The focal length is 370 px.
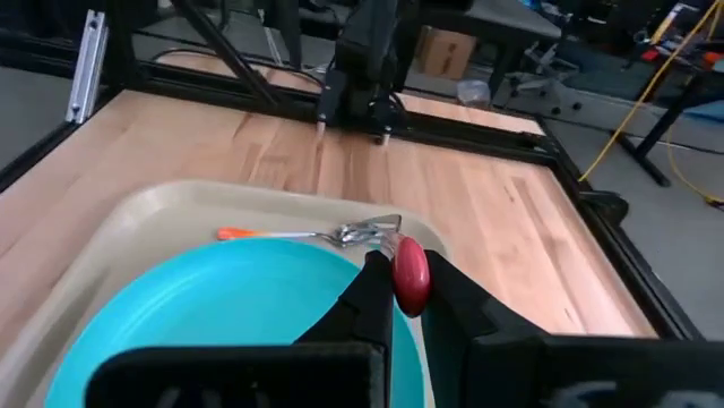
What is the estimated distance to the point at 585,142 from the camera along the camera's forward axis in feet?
9.637

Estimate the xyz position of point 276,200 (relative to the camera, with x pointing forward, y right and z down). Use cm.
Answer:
(42.8, -10.9, -0.5)

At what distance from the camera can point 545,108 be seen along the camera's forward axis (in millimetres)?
3279

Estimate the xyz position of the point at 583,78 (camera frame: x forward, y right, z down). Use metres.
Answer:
(3.355, 1.964, -1.151)

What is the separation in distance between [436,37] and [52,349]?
3271 millimetres

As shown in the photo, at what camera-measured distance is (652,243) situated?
6.860 ft

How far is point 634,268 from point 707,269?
217.8cm

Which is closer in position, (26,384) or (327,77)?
(26,384)

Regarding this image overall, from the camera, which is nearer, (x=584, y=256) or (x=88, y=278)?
(x=88, y=278)

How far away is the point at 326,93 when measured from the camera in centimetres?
59.1

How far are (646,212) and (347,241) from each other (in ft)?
8.633

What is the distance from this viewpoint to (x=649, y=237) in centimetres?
213.5

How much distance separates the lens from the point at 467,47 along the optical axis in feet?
10.194

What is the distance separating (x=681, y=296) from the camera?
1.800 meters

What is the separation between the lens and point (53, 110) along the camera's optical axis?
48.9 centimetres

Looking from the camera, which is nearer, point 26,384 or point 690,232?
point 26,384

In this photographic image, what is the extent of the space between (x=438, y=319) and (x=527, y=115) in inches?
134.22

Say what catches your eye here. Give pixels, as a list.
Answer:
- spoon [296,234]
